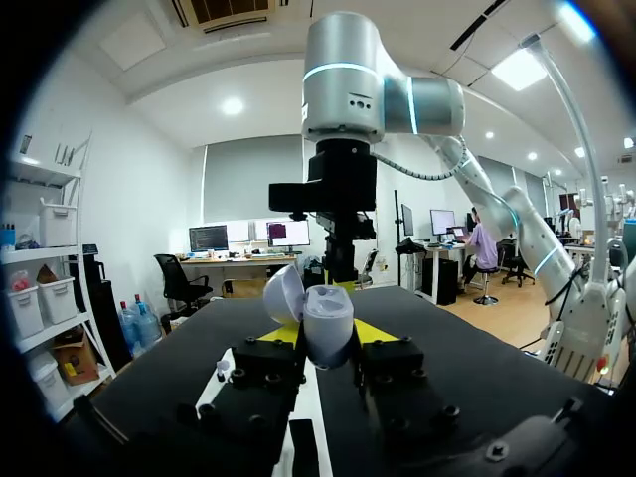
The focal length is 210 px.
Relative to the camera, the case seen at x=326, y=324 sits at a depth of 0.08 m.
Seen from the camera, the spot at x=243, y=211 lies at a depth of 2.86 m.
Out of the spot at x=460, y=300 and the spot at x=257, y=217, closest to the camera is the spot at x=460, y=300.
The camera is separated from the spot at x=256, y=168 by 2.85 m.
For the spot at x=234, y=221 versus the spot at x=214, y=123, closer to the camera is the spot at x=214, y=123.
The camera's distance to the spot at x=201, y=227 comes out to 2.53 m.
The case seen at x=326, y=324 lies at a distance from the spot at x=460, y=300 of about 2.78 m.
